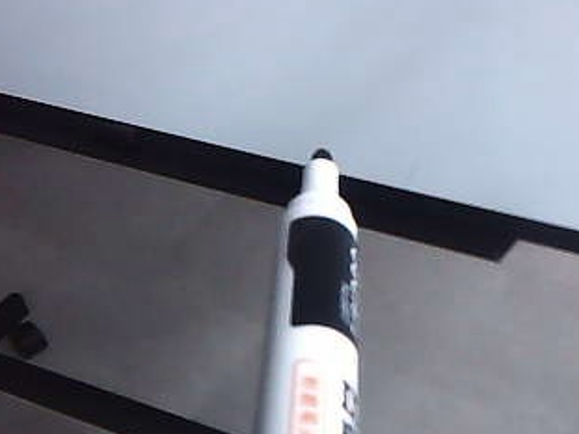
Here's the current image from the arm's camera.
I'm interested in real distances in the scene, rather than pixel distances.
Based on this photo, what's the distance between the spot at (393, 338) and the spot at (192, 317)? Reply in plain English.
The distance of the spot at (393, 338) from the spot at (192, 317) is about 37.2 cm.
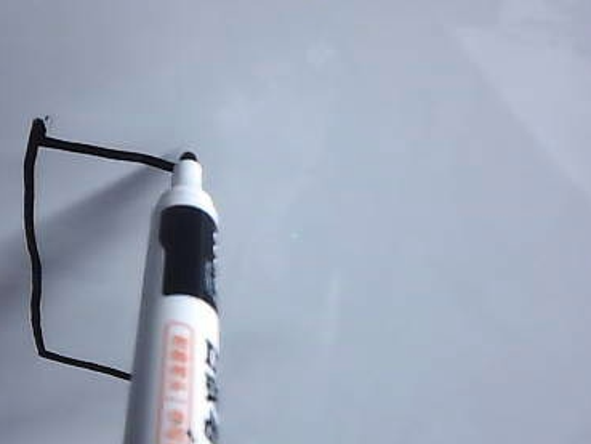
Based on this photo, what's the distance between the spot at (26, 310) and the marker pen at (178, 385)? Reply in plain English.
The distance of the spot at (26, 310) from the marker pen at (178, 385) is about 12.8 cm.
